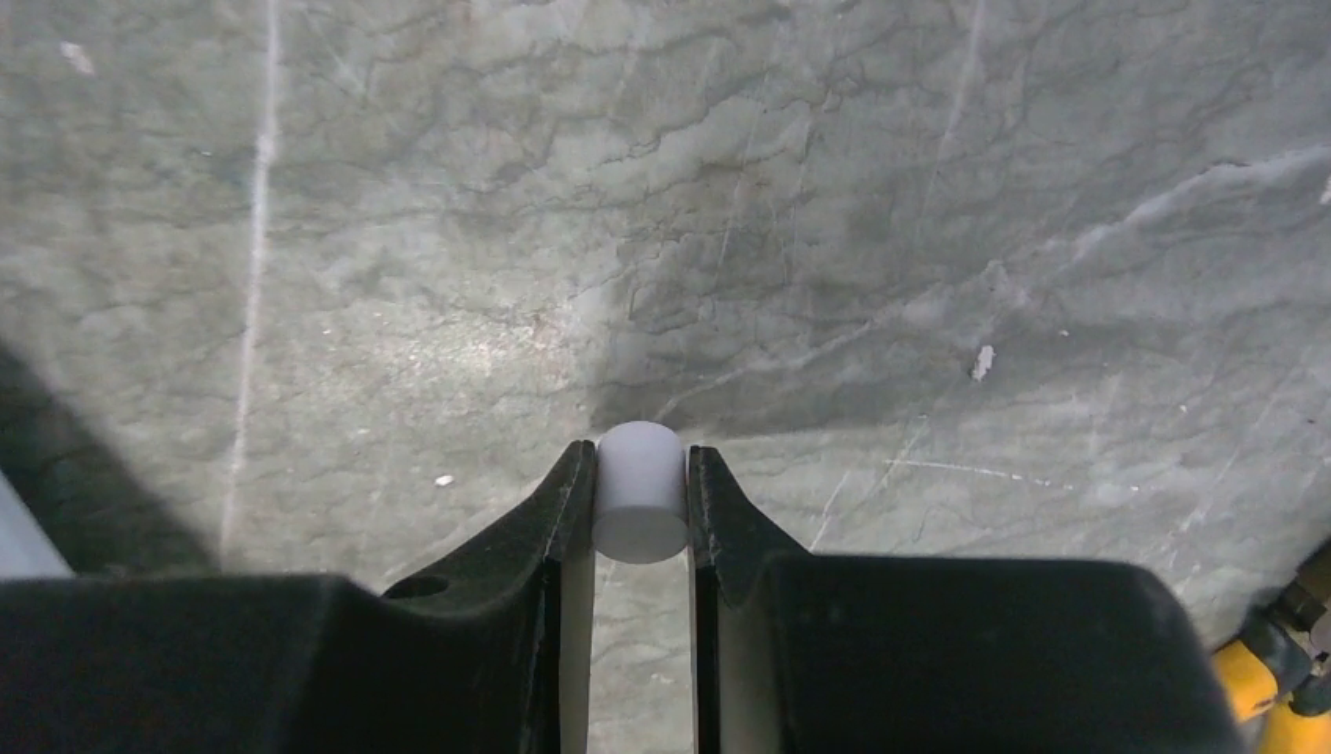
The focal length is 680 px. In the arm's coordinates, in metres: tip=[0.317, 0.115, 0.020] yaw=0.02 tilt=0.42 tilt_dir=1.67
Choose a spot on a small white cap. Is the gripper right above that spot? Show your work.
Small white cap: pixel (642, 492)
Going straight down, the gripper lands at: (651, 459)
Gap right in the image ~ 0.000 m
Gap up in the image ~ 0.005 m, after correcting for the viewing angle (in raw pixels, the point is below the landing spot)
Image right, in the arm's axes = (cos(yaw), sin(yaw)) = (cos(0.02), sin(0.02)) = (1.000, 0.020)
Image up, in the arm's axes = (-sin(yaw), cos(yaw)) = (-0.020, 1.000)
Move = gap right * image right + gap up * image up = 0.000 * (1.000, 0.020) + 0.005 * (-0.020, 1.000) = (0.000, 0.005) m
Goal = tip + move = (0.317, 0.115) + (0.000, 0.005) = (0.317, 0.120) m
Distance to move = sqrt(0.000**2 + 0.005**2) = 0.005 m
Lined up (within 0.02 m)? 0.005 < 0.02, so yes
